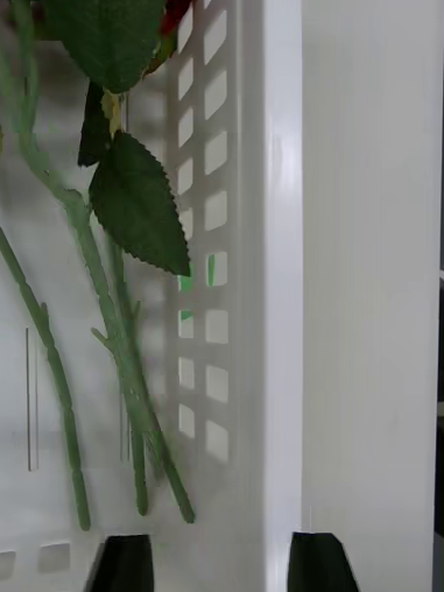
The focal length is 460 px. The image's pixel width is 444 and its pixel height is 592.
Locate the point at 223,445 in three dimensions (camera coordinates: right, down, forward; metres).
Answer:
(0.000, 0.064, 0.193)

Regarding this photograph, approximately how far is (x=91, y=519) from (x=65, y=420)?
0.179 ft

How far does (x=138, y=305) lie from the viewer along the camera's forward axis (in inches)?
9.64

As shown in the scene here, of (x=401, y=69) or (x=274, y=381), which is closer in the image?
(x=274, y=381)

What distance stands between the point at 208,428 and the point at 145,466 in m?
0.057

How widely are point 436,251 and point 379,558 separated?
223 mm

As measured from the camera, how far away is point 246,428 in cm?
17.4

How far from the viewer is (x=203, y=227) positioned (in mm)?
219

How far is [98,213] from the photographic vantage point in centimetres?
16.8

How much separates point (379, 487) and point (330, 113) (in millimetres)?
256

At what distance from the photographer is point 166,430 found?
9.73 inches

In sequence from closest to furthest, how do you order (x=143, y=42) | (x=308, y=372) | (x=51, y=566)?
(x=143, y=42) → (x=51, y=566) → (x=308, y=372)

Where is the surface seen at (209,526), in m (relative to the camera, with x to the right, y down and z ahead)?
(-0.006, 0.108, 0.208)

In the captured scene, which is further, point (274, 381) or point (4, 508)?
point (4, 508)

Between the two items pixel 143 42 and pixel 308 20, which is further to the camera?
pixel 308 20

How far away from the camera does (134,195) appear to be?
0.523ft

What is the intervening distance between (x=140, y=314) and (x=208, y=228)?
0.066 meters

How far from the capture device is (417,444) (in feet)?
1.071

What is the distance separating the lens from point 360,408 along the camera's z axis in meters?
0.310

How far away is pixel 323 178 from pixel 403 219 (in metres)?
0.069

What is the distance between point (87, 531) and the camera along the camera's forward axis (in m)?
0.229

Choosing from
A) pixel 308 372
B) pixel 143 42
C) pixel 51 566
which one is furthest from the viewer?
pixel 308 372

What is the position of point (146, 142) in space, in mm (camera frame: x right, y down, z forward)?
(-42, -85, 257)
